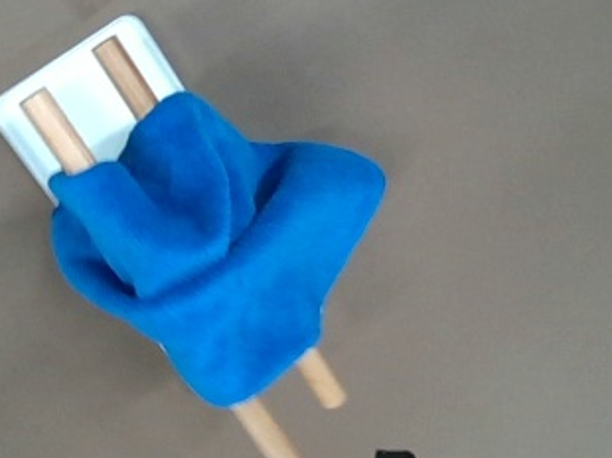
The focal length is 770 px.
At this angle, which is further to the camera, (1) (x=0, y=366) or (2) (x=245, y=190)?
(1) (x=0, y=366)

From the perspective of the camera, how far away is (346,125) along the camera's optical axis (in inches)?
20.29

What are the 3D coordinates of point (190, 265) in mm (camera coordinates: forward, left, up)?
(362, 55, -17)

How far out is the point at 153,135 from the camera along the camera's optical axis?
0.37 meters

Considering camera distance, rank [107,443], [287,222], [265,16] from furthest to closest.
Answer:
[107,443], [265,16], [287,222]

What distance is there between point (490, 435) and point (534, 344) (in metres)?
0.08

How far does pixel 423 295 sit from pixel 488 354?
7.4 cm

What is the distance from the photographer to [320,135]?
0.51 meters

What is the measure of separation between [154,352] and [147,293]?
0.16m

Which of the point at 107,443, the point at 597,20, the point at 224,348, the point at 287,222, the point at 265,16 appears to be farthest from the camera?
the point at 597,20

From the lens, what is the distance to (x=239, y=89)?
486 millimetres

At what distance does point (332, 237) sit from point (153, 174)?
0.375 ft

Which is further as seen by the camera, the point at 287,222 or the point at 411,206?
the point at 411,206

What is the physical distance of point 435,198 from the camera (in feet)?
1.80

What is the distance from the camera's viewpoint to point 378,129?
20.60 inches

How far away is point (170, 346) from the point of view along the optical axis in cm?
37.7

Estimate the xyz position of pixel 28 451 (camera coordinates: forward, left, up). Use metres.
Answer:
(0.501, 0.185, -0.149)

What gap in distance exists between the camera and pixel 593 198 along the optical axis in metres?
0.59

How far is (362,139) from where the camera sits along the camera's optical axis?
521 millimetres

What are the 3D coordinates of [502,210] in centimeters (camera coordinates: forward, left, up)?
(56.8, -13.7, 1.4)

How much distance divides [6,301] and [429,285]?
292 millimetres

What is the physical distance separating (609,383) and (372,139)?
283 millimetres

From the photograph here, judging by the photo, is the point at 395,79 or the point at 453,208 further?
the point at 453,208
